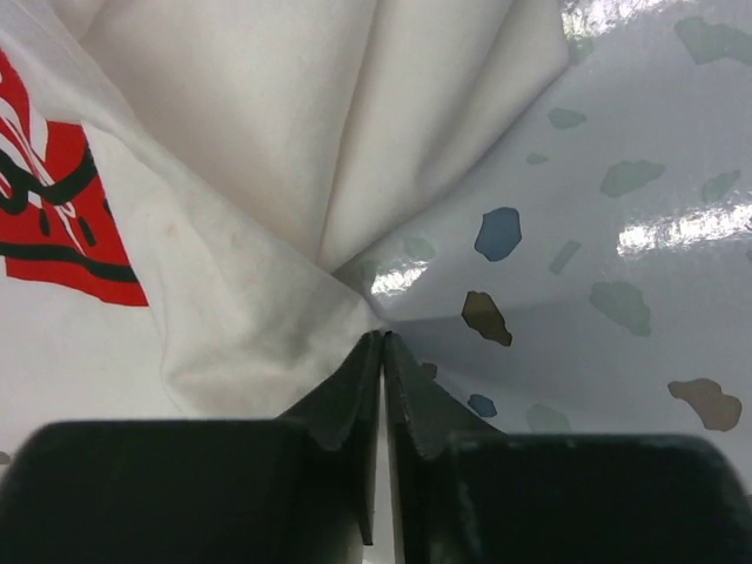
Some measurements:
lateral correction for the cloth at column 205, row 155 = left
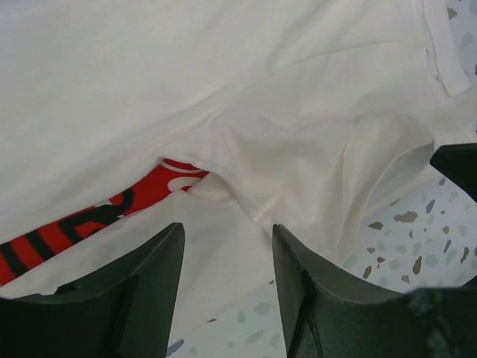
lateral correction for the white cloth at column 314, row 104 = right
